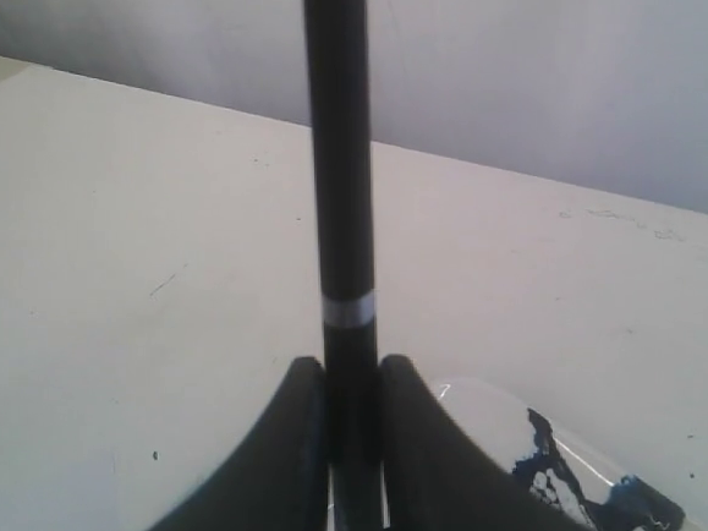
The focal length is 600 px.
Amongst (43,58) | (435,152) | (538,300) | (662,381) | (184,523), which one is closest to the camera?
(184,523)

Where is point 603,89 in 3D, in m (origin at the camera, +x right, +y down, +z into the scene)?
(0.227, -0.160, 0.554)

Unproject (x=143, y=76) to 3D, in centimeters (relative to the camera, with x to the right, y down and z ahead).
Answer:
(-38.9, -35.0, 110.2)

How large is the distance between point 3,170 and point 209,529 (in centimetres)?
86.2

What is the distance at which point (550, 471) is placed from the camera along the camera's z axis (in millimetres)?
334

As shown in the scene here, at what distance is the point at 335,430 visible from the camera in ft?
0.35

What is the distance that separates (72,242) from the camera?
61.6 centimetres

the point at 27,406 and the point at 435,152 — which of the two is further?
the point at 435,152

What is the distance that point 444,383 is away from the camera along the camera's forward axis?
0.39 meters

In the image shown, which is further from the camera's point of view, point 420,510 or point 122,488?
point 122,488

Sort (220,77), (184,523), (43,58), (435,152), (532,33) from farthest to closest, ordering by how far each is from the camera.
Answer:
(43,58)
(220,77)
(435,152)
(532,33)
(184,523)

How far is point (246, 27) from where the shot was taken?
827 mm

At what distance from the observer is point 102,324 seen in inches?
20.03

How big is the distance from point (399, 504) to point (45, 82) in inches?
45.36

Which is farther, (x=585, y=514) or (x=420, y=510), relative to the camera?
(x=585, y=514)

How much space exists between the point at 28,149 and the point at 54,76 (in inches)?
11.91

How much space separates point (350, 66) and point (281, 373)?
1.207 ft

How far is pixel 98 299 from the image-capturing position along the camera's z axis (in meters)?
0.54

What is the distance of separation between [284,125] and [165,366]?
0.38 meters

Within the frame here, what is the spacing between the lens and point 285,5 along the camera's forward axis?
2.459 feet

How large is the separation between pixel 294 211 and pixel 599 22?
0.32 metres

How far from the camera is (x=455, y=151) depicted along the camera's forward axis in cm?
71.3

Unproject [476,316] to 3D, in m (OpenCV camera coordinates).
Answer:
(0.088, 0.037, 0.440)
